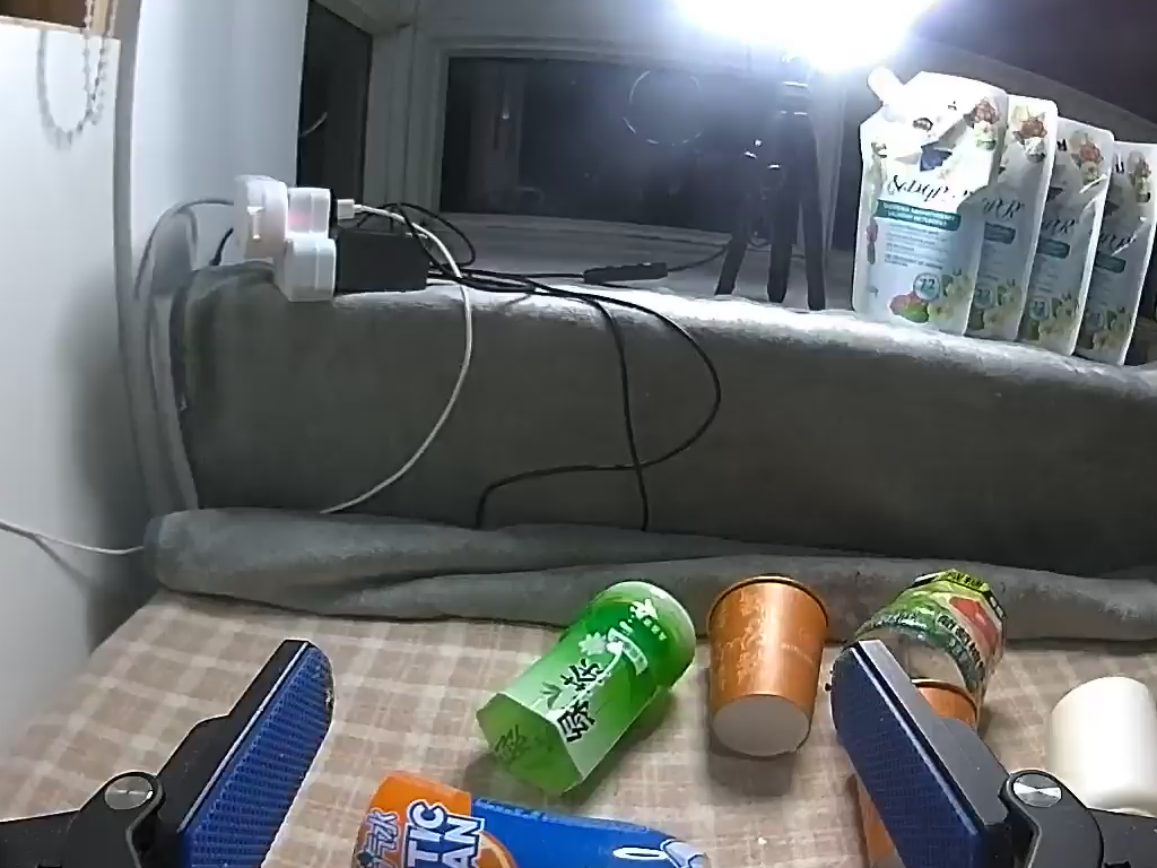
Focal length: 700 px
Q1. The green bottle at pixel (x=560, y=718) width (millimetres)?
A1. About 54 millimetres.

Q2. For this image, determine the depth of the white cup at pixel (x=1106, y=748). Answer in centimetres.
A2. About 24.6 centimetres.

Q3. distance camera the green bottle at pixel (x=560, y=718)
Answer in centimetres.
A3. About 29.2 centimetres.

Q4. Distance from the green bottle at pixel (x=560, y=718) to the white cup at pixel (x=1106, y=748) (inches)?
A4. About 10.6 inches.

